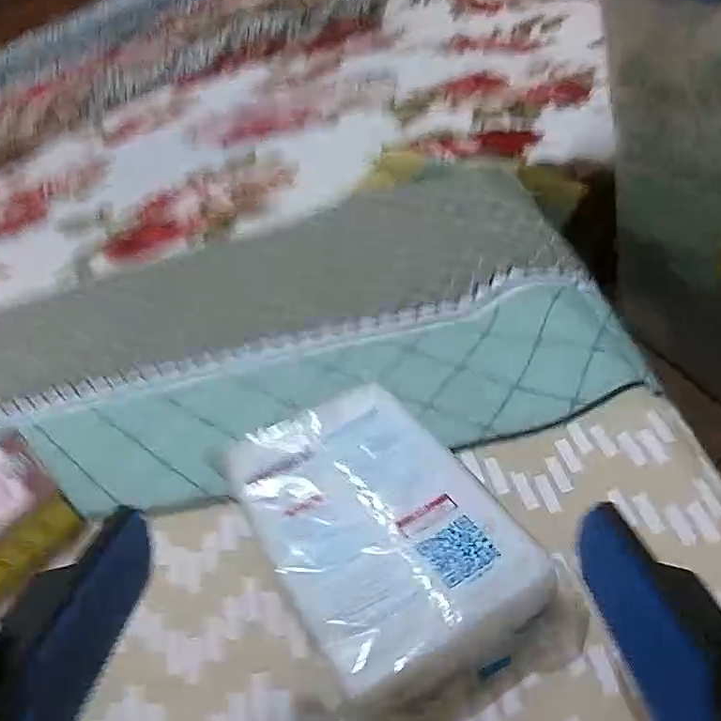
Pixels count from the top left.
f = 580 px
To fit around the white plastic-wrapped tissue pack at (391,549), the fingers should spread 6.2 cm.
